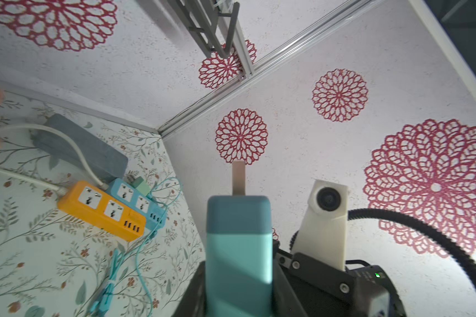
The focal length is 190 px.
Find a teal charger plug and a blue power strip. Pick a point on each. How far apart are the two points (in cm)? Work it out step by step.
Teal charger plug: pixel (238, 258), depth: about 7.1 cm
Blue power strip: pixel (139, 198), depth: about 44.9 cm
Offset in the image plane: about 25.0 cm
Depth offset = 44.9 - 7.1 = 37.8 cm
Straight-line distance = sqrt(offset in the image plane^2 + depth offset^2) = sqrt(25.0^2 + 37.8^2) = 45.3 cm
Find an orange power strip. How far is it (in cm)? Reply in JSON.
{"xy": [101, 209], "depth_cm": 35.3}
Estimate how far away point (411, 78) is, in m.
0.568
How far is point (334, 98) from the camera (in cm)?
62.7
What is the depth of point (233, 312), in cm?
6.9
